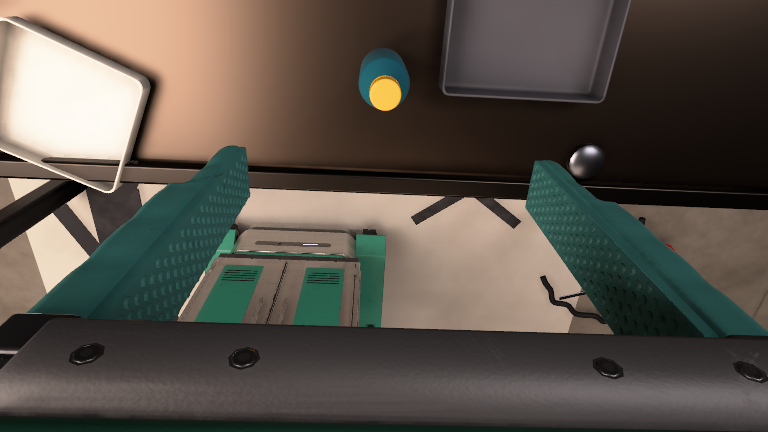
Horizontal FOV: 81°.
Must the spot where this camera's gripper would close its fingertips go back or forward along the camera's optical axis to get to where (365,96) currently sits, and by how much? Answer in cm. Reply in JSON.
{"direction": "forward", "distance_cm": 22.7}

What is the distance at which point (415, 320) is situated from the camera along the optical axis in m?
1.636

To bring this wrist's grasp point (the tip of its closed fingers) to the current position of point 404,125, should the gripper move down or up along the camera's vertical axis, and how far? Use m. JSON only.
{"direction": "up", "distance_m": 0.090}

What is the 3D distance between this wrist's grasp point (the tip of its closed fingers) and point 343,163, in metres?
0.358

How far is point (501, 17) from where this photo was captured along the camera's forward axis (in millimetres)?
485

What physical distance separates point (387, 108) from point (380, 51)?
103 millimetres

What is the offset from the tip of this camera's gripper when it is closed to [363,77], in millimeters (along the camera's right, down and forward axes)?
(-23, -114, 220)

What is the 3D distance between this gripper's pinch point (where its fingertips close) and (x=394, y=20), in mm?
339

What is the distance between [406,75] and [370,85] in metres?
0.039

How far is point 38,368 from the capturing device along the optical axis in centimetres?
6.7

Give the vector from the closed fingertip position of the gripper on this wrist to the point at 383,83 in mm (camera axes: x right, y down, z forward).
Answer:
(-4, -96, 180)

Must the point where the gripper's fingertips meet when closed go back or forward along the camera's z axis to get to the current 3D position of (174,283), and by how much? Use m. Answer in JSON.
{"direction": "back", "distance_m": 0.080}

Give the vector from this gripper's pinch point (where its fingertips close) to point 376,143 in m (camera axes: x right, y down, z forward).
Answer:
(-0.012, -0.070, 0.340)

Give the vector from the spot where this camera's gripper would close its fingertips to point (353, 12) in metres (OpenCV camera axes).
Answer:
(-0.036, -0.200, 0.275)

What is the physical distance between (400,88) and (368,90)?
0.043 metres

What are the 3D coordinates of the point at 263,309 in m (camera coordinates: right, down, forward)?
(-0.273, 0.212, 1.025)

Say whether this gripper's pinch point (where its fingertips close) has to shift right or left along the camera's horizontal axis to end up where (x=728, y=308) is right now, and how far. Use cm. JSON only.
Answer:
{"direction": "right", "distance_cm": 7.9}

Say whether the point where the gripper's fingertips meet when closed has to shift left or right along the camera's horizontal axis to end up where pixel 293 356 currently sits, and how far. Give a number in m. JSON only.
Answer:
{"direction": "left", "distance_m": 0.018}

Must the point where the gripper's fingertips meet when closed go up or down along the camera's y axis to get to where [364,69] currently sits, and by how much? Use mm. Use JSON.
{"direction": "up", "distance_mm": 121}

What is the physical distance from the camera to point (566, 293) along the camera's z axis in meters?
1.596
